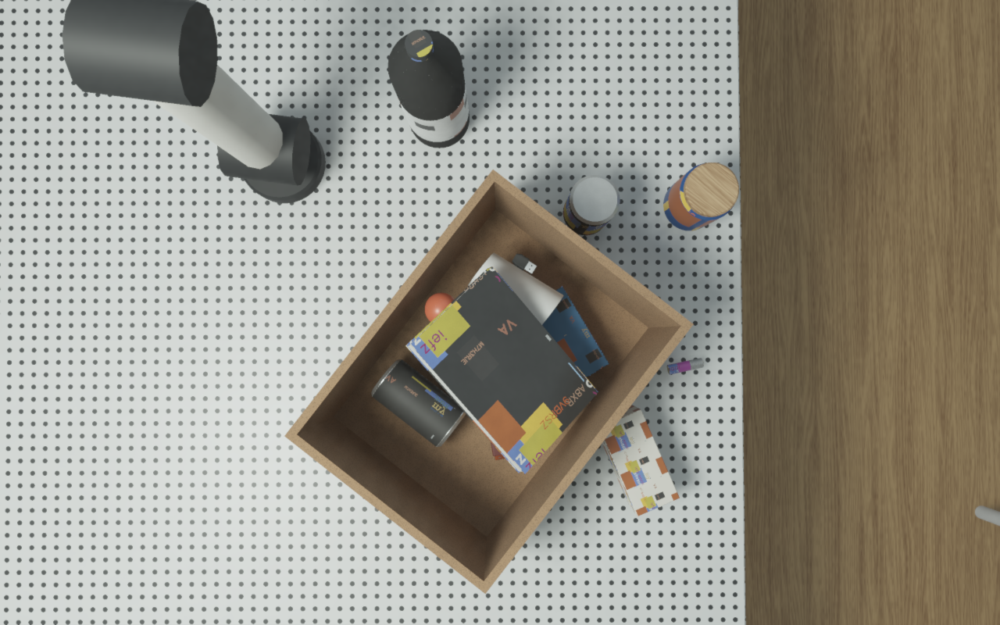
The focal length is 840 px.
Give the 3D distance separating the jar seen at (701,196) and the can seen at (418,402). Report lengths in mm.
462 mm
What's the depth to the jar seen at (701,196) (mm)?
1073 mm
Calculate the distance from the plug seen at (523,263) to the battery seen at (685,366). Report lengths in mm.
290 mm
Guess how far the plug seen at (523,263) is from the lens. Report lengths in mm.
1090 mm
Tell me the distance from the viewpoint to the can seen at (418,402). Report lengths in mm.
1134 mm
